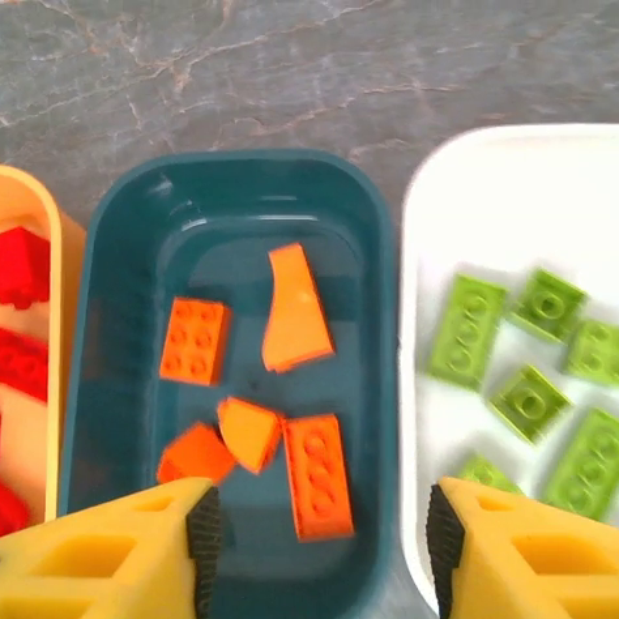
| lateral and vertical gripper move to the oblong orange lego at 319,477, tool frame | Left: 0.2 centimeters, down: 13.9 centimeters. |
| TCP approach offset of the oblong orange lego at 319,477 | 14.9 centimeters. |
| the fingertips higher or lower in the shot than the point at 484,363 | Lower. |
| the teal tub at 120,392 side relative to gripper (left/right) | Left. |
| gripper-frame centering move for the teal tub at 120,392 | Left: 11.8 centimeters, down: 10.0 centimeters. |
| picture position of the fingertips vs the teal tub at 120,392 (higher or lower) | Lower. |
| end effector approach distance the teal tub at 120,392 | 17.6 centimeters. |
